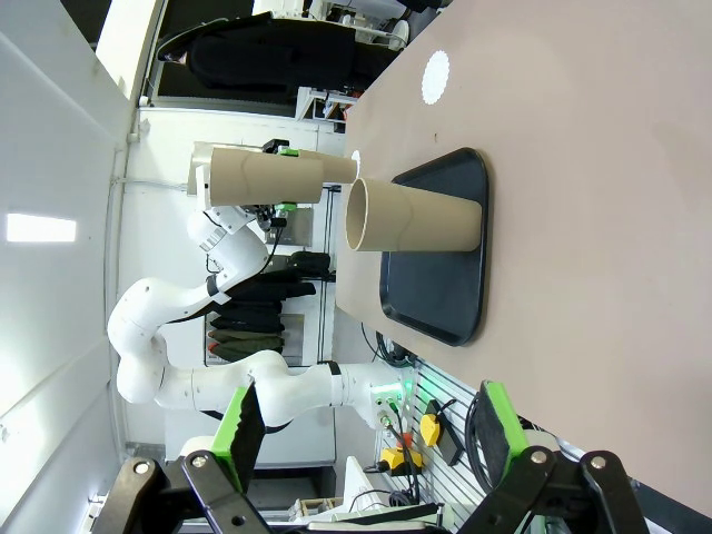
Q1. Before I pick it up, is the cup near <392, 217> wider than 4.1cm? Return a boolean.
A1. true

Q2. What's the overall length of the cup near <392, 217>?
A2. That's around 16.9cm.

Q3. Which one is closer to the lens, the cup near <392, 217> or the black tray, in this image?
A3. The cup is the nearer one.

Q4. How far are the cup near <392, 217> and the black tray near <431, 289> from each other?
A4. Estimated: 21.4cm.

